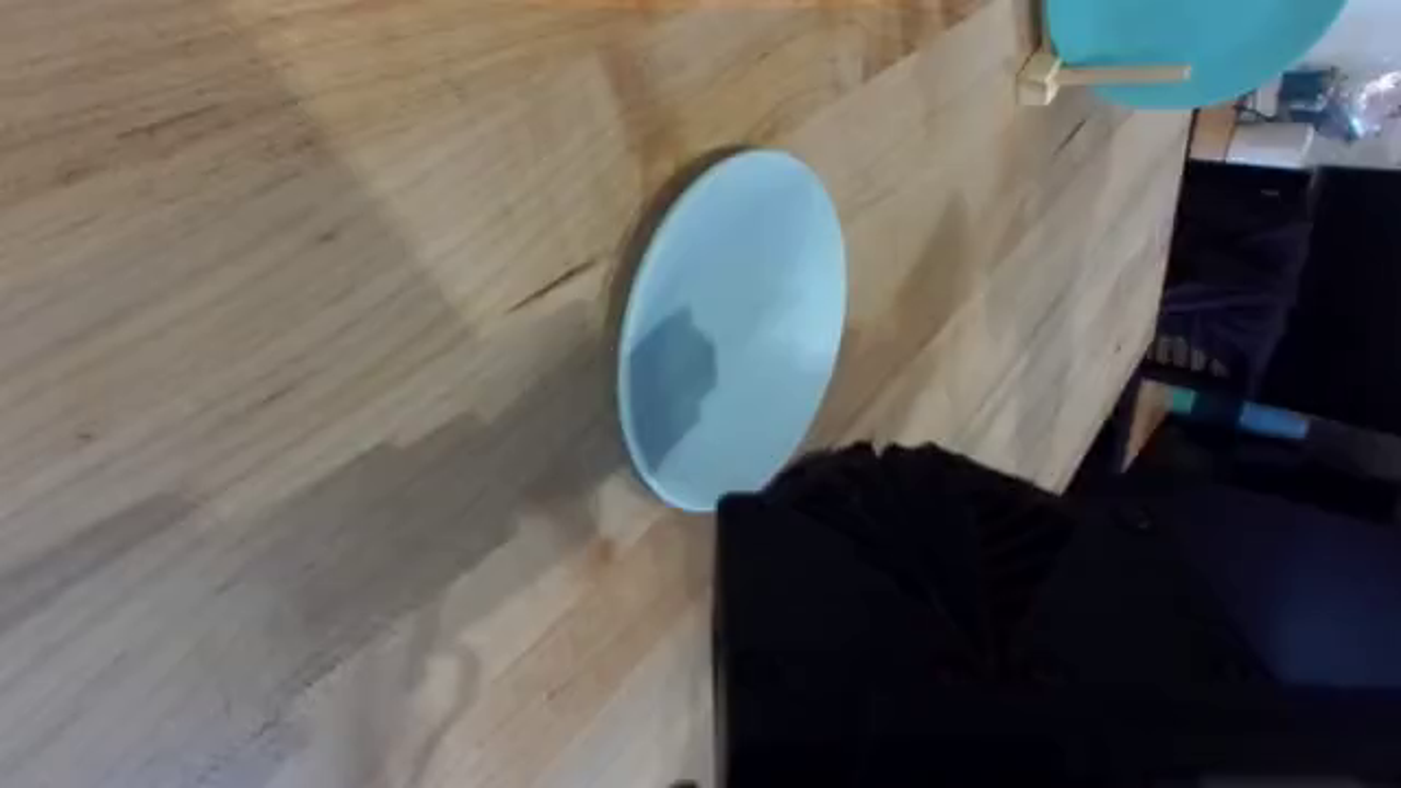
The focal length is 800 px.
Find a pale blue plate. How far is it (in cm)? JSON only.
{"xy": [736, 303], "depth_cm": 24.5}
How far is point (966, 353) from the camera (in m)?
0.43
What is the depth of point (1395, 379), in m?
1.75
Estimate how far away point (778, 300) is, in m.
0.26
